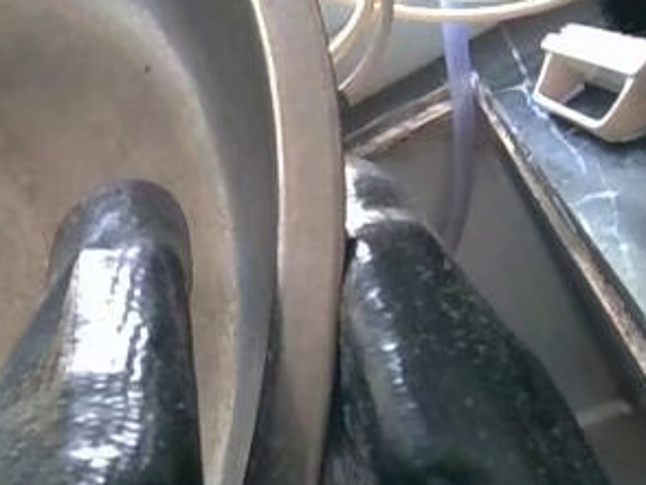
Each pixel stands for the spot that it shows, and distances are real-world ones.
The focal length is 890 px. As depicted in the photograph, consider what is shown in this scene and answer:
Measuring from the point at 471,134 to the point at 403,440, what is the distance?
415mm

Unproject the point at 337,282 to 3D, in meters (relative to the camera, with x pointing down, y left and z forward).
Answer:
(0.003, -0.001, 0.076)

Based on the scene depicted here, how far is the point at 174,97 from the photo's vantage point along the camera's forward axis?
0.130 metres

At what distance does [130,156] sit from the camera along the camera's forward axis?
0.137 m

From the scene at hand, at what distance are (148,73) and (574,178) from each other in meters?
0.223

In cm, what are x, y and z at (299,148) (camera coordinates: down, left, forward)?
(-0.9, 0.2, 8.2)

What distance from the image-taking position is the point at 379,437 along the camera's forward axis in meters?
0.064

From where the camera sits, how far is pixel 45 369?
0.063 metres

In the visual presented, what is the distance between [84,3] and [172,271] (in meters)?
0.088

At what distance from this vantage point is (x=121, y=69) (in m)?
0.139

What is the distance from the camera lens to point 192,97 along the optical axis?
0.127 metres

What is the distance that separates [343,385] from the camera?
0.234ft

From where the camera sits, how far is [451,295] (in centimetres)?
7.1

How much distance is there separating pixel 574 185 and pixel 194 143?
8.77 inches

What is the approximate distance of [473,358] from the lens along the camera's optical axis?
2.59 inches

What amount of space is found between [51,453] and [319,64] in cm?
4.7

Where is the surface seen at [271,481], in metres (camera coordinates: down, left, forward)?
(0.019, 0.004, 0.070)
